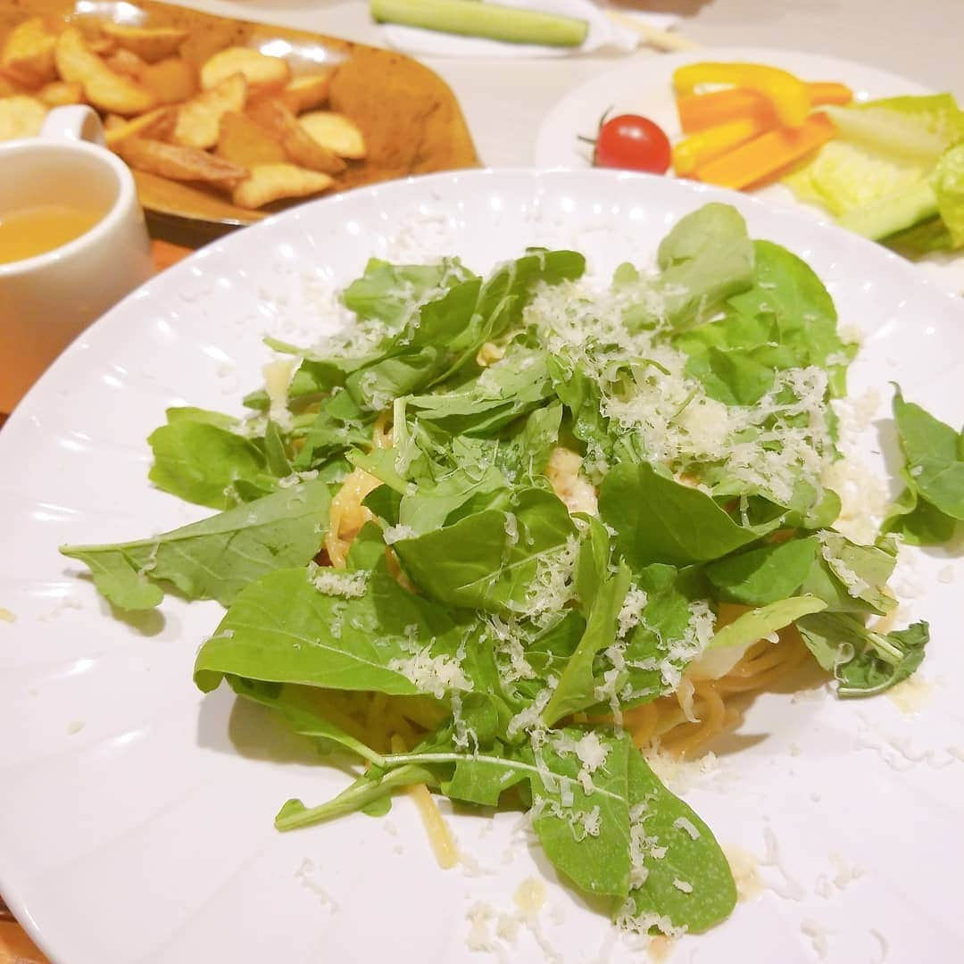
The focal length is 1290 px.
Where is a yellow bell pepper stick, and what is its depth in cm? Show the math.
Position in the image: (755, 80)
Edges: (678, 68), (810, 100)
Apparent size = √((810 − 678)² + (100 − 68)²) = 136 px
Real size ≈ 5.7 cm
Distance = focal length × real size / apparent size = 1290 × 5.7 / 136 = 54.1 cm
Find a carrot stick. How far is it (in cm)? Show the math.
Position in the image: (745, 104)
Edges: (679, 113), (851, 91)
Apparent size = √((851 − 679)² + (113 − 91)²) = 173 px
Real size ≈ 7.3 cm
Distance = focal length × real size / apparent size = 1290 × 7.3 / 173 = 54.4 cm
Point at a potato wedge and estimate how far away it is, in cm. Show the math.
Position in the image: (180, 163)
Edges: (115, 146), (245, 178)
Apparent size = √((245 − 115)² + (178 − 146)²) = 134 px
Real size ≈ 5.0 cm
Distance = focal length × real size / apparent size = 1290 × 5.0 / 134 = 48.1 cm
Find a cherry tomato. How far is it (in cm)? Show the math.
Position in the image: (633, 145)
Edges: (595, 137), (670, 153)
Apparent size = √((670 − 595)² + (153 − 137)²) = 77 px
Real size ≈ 3.0 cm
Distance = focal length × real size / apparent size = 1290 × 3.0 / 77 = 50.3 cm
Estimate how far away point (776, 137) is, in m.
0.528
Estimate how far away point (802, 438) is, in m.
0.353
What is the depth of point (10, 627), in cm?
33.1
